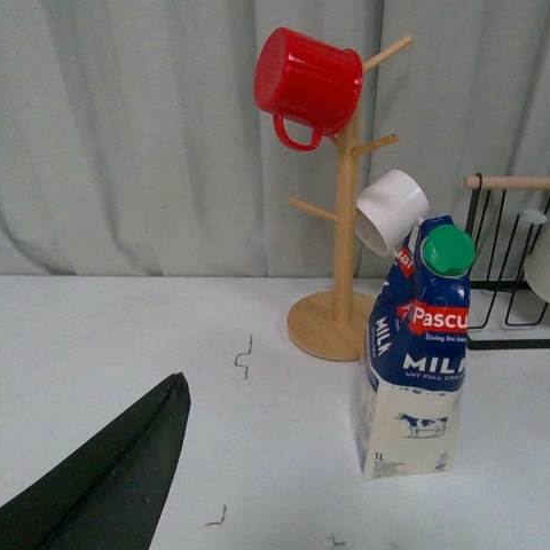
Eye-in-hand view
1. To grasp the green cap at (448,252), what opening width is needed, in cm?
Roughly 3.2 cm.
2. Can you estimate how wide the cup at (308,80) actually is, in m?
Something like 0.088 m.
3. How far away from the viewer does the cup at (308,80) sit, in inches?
I'd estimate 14.0 in.
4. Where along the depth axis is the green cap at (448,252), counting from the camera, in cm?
Roughly 27.2 cm from the viewpoint.
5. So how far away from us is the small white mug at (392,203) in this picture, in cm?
The depth is 46.6 cm.
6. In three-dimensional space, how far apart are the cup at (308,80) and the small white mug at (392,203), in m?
Around 0.158 m.
